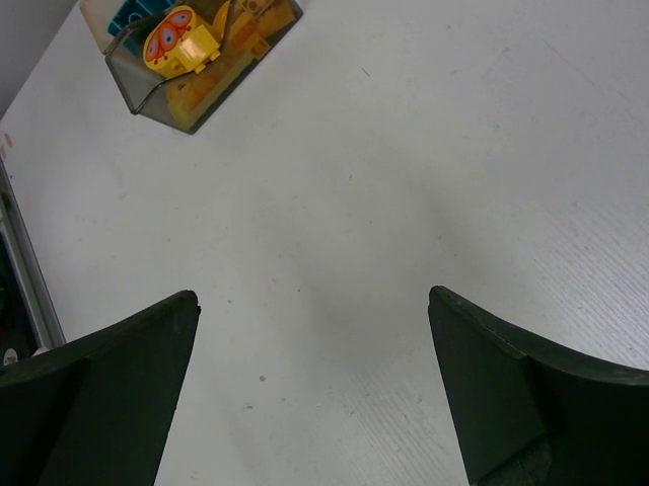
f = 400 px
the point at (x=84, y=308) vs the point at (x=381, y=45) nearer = the point at (x=381, y=45)
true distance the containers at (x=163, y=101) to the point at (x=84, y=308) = 250mm
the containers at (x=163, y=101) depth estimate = 336mm
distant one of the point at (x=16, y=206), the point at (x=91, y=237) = the point at (x=16, y=206)
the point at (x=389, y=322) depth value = 277mm
